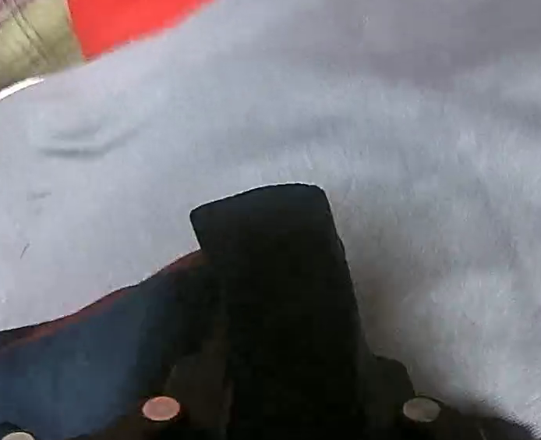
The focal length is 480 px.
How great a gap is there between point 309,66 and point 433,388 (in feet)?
0.790

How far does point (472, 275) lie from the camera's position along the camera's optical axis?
18.8 centimetres

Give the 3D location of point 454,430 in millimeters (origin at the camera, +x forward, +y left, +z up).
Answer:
(82, -35, -41)

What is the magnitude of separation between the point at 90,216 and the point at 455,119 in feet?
0.910

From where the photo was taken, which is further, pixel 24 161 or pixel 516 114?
pixel 24 161

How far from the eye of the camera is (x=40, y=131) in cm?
46.5

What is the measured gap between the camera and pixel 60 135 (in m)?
0.451

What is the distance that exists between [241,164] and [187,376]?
0.213m

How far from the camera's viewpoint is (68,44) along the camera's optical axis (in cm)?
81.4

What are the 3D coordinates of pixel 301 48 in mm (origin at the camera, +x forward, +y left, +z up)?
(348, -23, 130)

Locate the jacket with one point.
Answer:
(58, 367)

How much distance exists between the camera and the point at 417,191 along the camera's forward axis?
0.223 metres

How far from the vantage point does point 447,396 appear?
0.162 metres

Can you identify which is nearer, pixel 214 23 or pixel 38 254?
pixel 38 254

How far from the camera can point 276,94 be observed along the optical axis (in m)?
0.330

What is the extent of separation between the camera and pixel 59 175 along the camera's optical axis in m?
0.424

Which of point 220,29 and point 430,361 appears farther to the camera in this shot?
point 220,29

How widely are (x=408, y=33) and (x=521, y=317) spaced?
0.695ft
